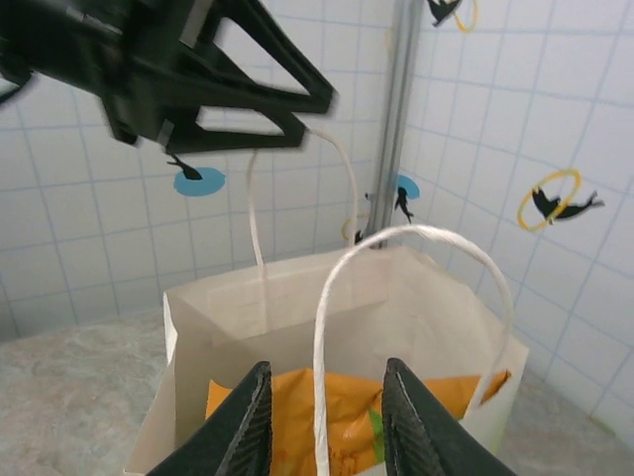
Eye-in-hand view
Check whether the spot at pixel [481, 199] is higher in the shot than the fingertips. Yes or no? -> Yes.
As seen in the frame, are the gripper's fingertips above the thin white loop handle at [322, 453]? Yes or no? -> Yes.
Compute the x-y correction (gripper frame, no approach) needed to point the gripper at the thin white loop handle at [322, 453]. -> Left by 0.002 m; down by 0.064 m.
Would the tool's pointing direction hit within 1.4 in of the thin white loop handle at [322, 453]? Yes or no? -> No.
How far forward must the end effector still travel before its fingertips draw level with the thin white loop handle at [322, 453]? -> 0.025 m.
